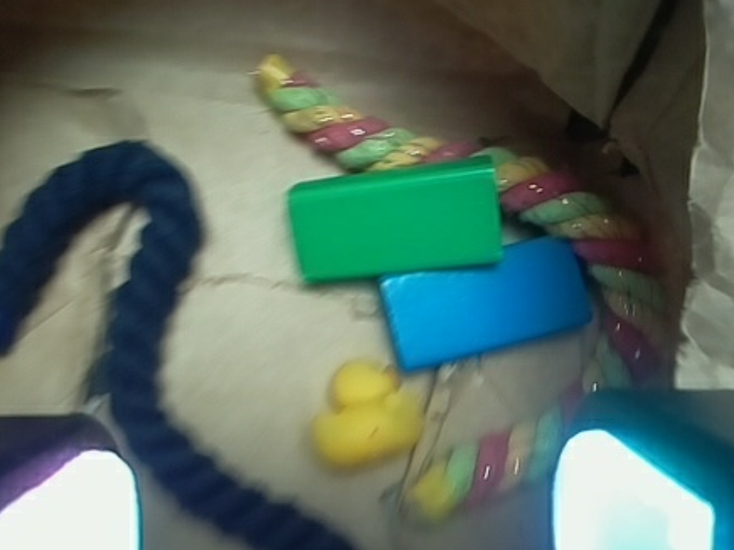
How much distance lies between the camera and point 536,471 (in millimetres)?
180

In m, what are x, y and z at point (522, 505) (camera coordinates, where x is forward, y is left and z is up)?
(0.181, -0.050, -0.074)

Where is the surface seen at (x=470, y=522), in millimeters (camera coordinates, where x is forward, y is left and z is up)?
(181, -33, -79)

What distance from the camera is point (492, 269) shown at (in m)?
0.180

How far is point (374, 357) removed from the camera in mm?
188

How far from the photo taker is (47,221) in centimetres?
16.9

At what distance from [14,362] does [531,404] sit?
0.563 ft

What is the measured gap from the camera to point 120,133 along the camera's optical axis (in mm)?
186

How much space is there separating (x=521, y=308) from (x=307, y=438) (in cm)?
8.0

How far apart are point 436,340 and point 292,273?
53 mm

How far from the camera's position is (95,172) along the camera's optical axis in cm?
17.2

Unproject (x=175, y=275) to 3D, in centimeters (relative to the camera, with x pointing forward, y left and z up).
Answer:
(17.8, 6.2, 0.0)

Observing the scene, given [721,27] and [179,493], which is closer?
[721,27]

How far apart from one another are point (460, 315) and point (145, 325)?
0.100m

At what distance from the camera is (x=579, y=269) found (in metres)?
0.184

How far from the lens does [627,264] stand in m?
0.177

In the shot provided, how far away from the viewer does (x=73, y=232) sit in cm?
17.9

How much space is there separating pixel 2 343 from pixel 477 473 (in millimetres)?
158
